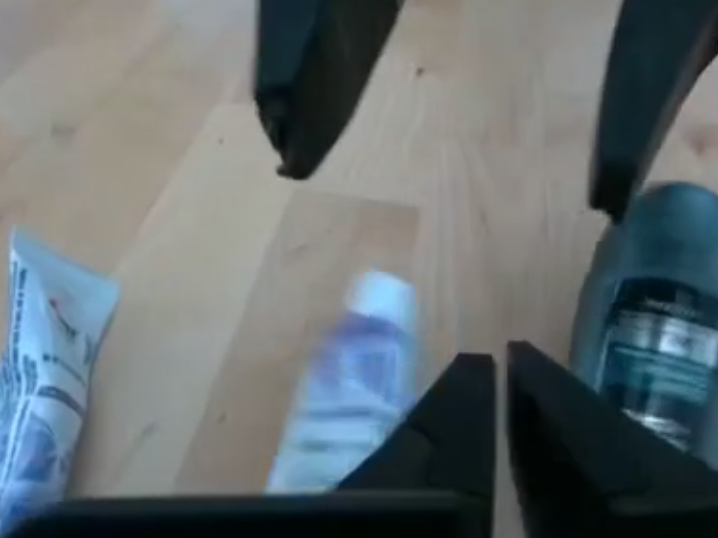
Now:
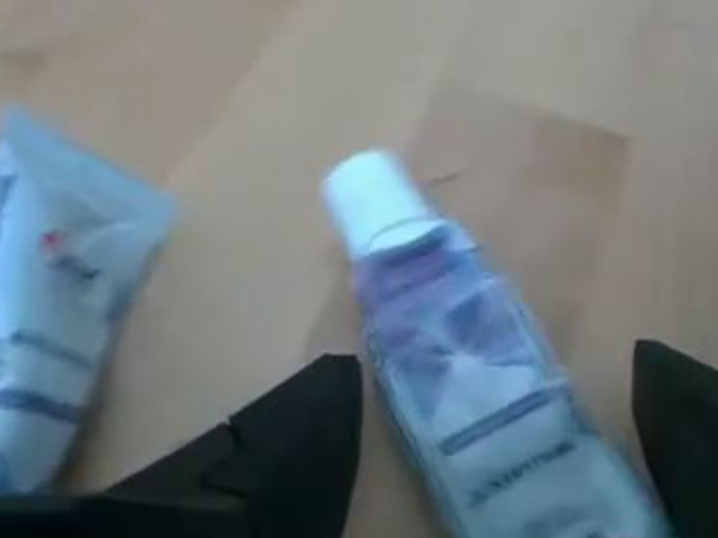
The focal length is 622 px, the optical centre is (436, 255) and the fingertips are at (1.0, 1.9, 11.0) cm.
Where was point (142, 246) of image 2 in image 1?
[100, 316]
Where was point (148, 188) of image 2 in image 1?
[98, 280]
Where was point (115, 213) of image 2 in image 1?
[81, 295]
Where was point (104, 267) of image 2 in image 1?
[80, 329]
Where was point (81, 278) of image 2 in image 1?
[70, 334]
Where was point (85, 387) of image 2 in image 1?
[83, 397]
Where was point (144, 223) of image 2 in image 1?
[97, 304]
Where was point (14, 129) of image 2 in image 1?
[19, 243]
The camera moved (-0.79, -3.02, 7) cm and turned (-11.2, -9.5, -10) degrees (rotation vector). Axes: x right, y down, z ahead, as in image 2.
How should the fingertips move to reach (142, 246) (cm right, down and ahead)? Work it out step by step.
In image 1: (100, 316)
Lens distortion: small
Without the rotation = (100, 316) rotated by (11.2, 9.5, 10) degrees = (226, 147)
Parallax in y = 147 − 246 = -99 px
Pixels from centre = 147 − 255 = -108 px
Depth = (focal length × move down − pixels from centre × move ahead) ÷ parallax = (622 × (-3.02) − (-108) × 7) ÷ (-99) = (-1878.44 − (-756)) ÷ (-99) = -1122.44 ÷ (-99) = 11.3 cm
Right of the camera = (x − centre x) × depth ÷ focal length = (142 − 436) × 11.3 ÷ 622 = -5.3 cm
Down from the camera = (y − centre y) × depth ÷ focal length = (246 − 255) × 11.3 ÷ 622 = -0.2 cm
From the fingertips = (right, down, depth) − fingertips = (-5.3, -0.2, 11.3) − (1.0, 1.9, 11.0) = (-6.3, -2.1, 0.3) cm
Between the fingers? no
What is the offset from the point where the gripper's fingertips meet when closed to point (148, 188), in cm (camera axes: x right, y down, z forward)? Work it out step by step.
In image 1: (98, 280)
Lens distortion: small
Without the rotation = (98, 280) rotated by (11.2, 9.5, 10) degrees = (227, 113)
Parallax in x = 227 − 148 = 79 px
Pixels from centre = 227 − 436 = -209 px
Depth = (focal length × move right − pixels from centre × move ahead) ÷ parallax = (622 × (-0.79) − (-209) × 7) ÷ 79 = (-491.38 − (-1463)) ÷ 79 = 971.62 ÷ 79 = 12.3 cm
Right of the camera = (x − centre x) × depth ÷ focal length = (148 − 436) × 12.3 ÷ 622 = -5.7 cm
Down from the camera = (y − centre y) × depth ÷ focal length = (188 − 255) × 12.3 ÷ 622 = -1.3 cm
From the fingertips = (right, down, depth) − fingertips = (-5.7, -1.3, 12.3) − (1.0, 1.9, 11.0) = (-6.7, -3.2, 1.3) cm
Between the fingers? no
